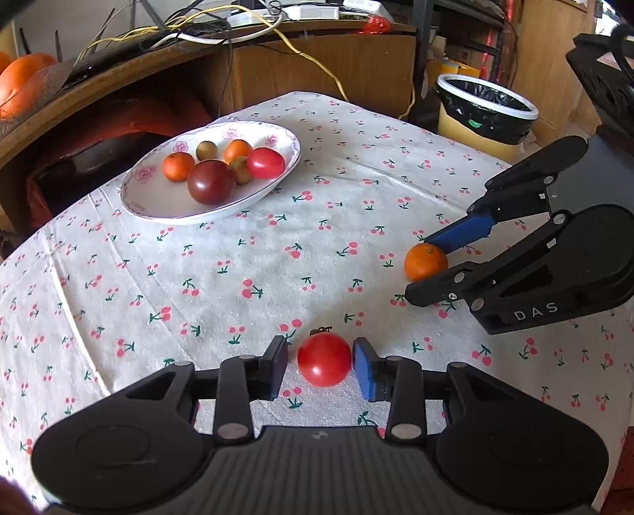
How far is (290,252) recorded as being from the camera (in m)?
0.215

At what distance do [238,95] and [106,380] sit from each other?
422 millimetres

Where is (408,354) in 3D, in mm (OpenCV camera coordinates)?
(52, 47, 163)

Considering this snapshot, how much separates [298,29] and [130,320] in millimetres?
478

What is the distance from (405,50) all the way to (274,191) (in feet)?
1.713

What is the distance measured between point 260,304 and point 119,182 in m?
0.259

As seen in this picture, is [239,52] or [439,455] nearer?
[439,455]

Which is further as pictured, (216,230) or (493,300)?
(216,230)

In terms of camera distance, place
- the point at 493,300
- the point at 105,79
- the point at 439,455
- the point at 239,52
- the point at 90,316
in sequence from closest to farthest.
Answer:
the point at 439,455 → the point at 493,300 → the point at 90,316 → the point at 105,79 → the point at 239,52

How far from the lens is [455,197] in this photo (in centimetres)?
25.7

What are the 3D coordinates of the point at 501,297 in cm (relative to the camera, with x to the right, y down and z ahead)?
(8.0, 1.0, 11.2)

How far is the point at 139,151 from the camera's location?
0.374m

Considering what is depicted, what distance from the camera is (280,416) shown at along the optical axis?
0.460 feet

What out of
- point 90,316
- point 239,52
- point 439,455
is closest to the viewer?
point 439,455

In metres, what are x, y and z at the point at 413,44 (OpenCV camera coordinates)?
(0.211, -0.515, 0.485)

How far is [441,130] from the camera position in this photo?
615 mm

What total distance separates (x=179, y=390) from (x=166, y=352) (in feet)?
0.342

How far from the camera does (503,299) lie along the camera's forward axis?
0.360ft

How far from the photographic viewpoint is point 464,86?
59.8 cm

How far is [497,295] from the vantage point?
114 mm

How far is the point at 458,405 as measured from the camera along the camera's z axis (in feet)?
0.235

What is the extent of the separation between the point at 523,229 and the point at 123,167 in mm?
529
